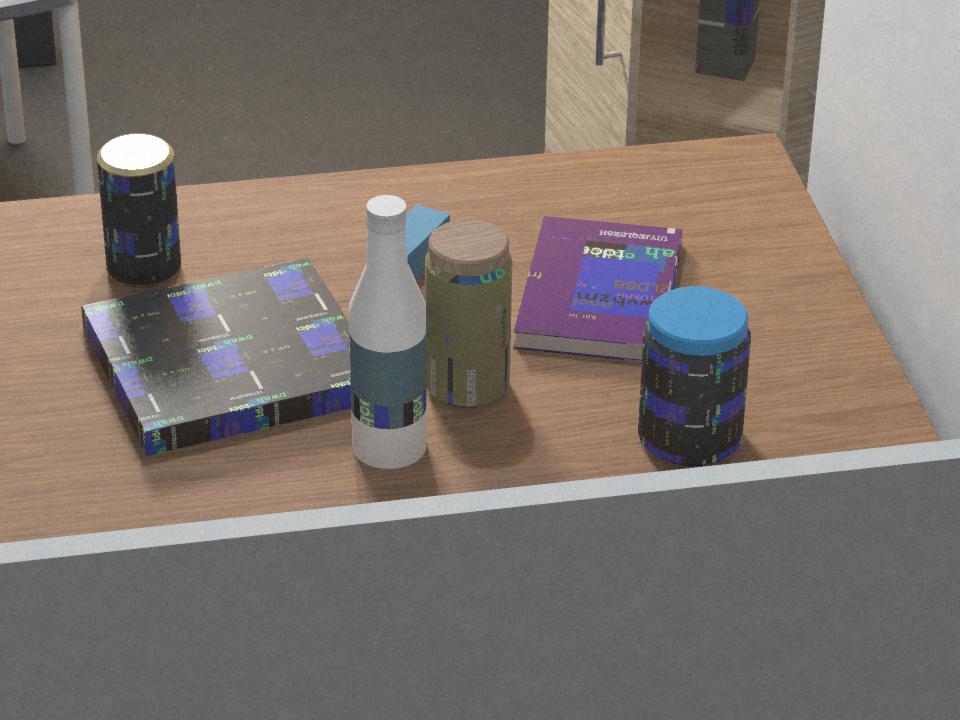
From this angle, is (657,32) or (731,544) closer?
(731,544)

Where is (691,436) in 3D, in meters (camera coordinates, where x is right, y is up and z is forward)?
(0.168, -0.061, 2.113)

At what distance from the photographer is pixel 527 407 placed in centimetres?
219.9

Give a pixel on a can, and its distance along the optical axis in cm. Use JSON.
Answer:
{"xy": [139, 210], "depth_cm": 228.3}

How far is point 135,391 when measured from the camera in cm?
216.9

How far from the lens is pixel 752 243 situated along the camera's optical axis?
94.59 inches

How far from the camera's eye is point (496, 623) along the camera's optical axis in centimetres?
177.5

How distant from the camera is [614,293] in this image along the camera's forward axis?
2304mm

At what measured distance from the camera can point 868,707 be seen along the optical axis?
1888 millimetres

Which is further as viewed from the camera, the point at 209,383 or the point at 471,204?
the point at 471,204

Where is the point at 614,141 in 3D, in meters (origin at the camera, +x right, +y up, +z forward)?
(0.181, 0.294, 3.568)

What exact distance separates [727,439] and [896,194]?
1.145 feet

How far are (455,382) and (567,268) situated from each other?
210mm

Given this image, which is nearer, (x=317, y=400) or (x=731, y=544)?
(x=731, y=544)

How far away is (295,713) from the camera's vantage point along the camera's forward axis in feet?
5.87

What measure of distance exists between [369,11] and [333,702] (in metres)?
2.89

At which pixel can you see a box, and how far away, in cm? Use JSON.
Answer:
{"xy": [224, 354], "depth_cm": 221.2}

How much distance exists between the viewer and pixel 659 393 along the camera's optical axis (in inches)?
82.78

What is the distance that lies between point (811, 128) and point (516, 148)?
83.4 cm
